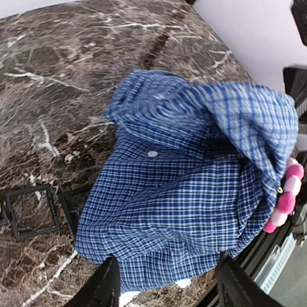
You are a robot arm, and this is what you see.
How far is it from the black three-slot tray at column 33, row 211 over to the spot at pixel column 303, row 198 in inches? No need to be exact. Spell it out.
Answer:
Twenty-five inches.
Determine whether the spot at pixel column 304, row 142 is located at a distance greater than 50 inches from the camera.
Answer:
No.
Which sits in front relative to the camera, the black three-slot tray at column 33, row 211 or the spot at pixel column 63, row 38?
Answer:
The black three-slot tray at column 33, row 211.
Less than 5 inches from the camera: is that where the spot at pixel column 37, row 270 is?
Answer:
No.
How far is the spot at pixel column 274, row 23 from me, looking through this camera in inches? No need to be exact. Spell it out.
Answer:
Twenty-one inches.
